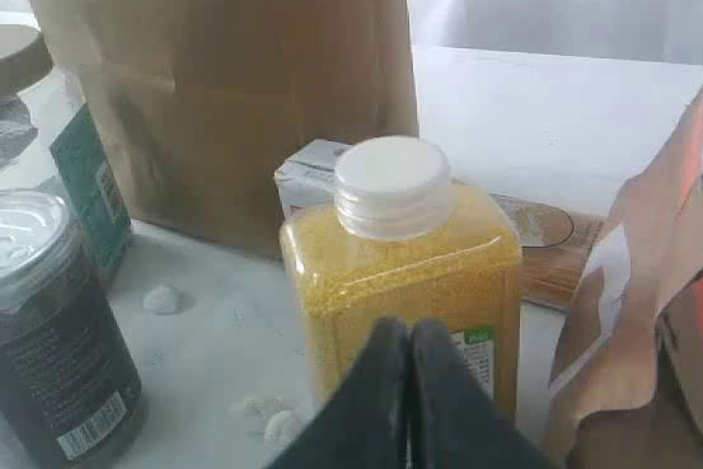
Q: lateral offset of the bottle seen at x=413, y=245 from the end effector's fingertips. 0.4 cm right
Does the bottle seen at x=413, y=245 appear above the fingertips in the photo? yes
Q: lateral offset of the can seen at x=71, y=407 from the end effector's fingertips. 14.5 cm left
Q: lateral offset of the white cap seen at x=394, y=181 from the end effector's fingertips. 0.2 cm left
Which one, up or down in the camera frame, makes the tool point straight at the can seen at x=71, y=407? down
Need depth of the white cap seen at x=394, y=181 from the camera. ~20.7 cm
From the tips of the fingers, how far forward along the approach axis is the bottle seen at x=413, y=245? ~9.2 cm
